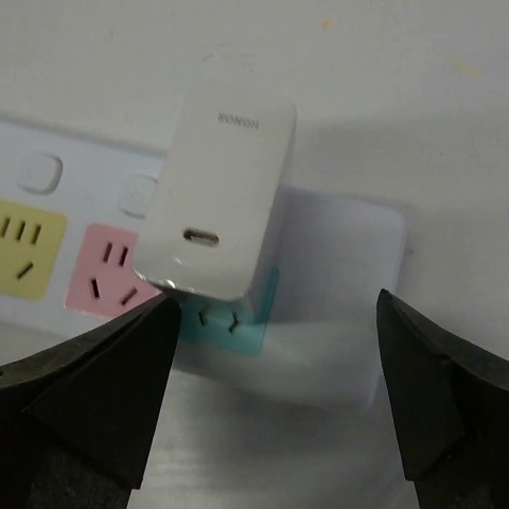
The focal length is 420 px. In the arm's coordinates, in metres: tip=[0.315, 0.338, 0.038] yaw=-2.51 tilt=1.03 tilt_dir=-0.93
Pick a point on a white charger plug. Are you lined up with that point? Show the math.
White charger plug: pixel (211, 230)
Where the gripper would land if lowered vertically: (276, 304)
Error right in the picture: about -0.012 m
Error up in the picture: about 0.015 m
Picture right, in the arm's axes = (cos(yaw), sin(yaw)) = (cos(-2.51), sin(-2.51)) = (-0.807, -0.590)
Picture up, in the arm's axes = (-sin(yaw), cos(yaw)) = (0.590, -0.807)
Move = error right * picture right + error up * picture up = -0.012 * (-0.807, -0.590) + 0.015 * (0.590, -0.807) = (0.019, -0.005) m
Goal = tip + move = (0.315, 0.338) + (0.019, -0.005) = (0.334, 0.333) m
Distance to move = sqrt(0.019^2 + (-0.005)^2) = 0.01965 m
Lined up (within 0.02 m)? 0.01965 < 0.02, so yes
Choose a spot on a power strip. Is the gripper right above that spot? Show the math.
Power strip: pixel (46, 207)
Where the gripper would land if lowered vertically: (276, 304)
Error right in the picture: about -0.088 m
Error up in the picture: about 0.036 m
Picture right, in the arm's axes = (cos(yaw), sin(yaw)) = (cos(-2.51), sin(-2.51)) = (-0.807, -0.590)
Picture up, in the arm's axes = (-sin(yaw), cos(yaw)) = (0.590, -0.807)
Move = error right * picture right + error up * picture up = -0.088 * (-0.807, -0.590) + 0.036 * (0.590, -0.807) = (0.092, 0.023) m
Goal = tip + move = (0.315, 0.338) + (0.092, 0.023) = (0.407, 0.361) m
Distance to move = sqrt(0.092^2 + 0.023^2) = 0.095 m
Lined up (within 0.02 m)? 0.095 >= 0.02, so no
